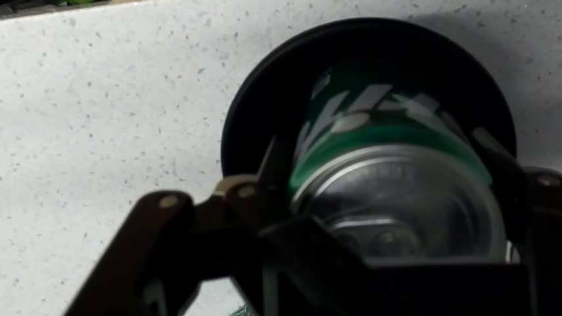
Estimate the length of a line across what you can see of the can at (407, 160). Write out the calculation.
Actual size: about 5.3 cm
Opposite edges: (293, 166), (479, 157)
Apparent size = sqrt((479 - 293)^2 + (166 - 157)^2) = 186 px
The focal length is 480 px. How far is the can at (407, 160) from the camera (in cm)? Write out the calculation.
Distance from the camera = focal length * actual size / apparent size = 480 * 5.3 / 186 = 13.7 cm
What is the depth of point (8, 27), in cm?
25.6
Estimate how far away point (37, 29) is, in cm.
25.5
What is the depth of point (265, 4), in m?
0.242
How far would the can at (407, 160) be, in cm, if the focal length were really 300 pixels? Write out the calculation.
Distance from the camera = focal length * actual size / apparent size = 300 * 5.3 / 186 = 8.5 cm
